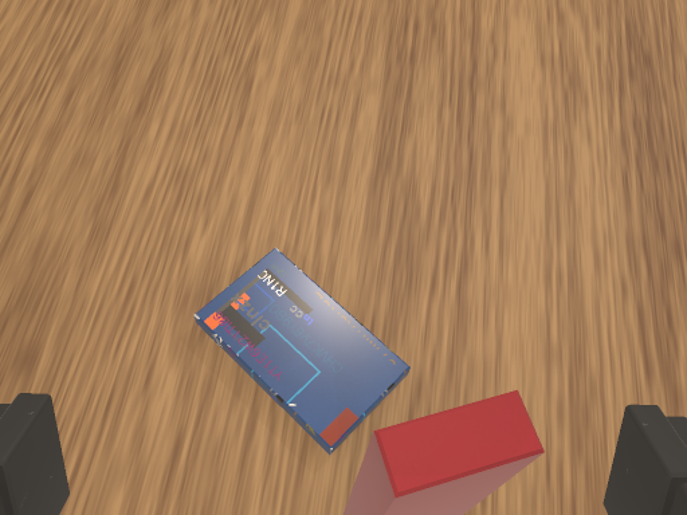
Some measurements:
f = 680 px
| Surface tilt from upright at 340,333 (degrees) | 90 deg |
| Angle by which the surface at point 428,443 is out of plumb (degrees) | 90 deg |
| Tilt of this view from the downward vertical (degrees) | 30 deg |
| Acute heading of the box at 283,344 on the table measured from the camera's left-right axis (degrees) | 44 deg |
